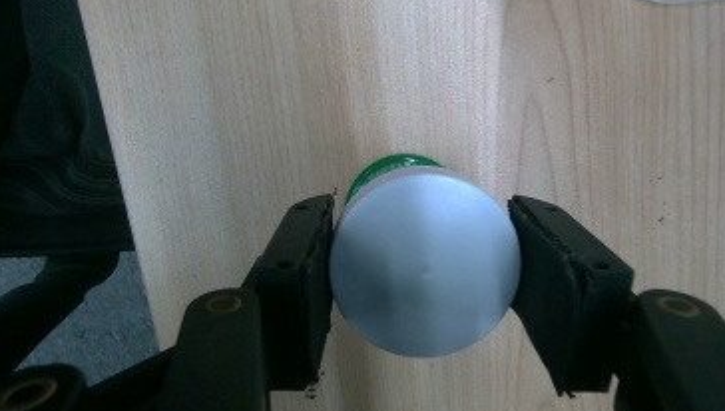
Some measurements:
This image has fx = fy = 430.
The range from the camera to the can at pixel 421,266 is 85 millimeters.
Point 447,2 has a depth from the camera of 127 millimeters.
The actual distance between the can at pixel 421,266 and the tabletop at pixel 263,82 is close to 80 millimeters.
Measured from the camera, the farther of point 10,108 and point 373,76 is point 10,108.
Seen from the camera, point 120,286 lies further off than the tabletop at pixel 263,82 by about 626 millimeters.
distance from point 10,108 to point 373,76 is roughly 204 millimeters
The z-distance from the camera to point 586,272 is 69 millimeters.
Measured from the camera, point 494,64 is 131 millimeters away.
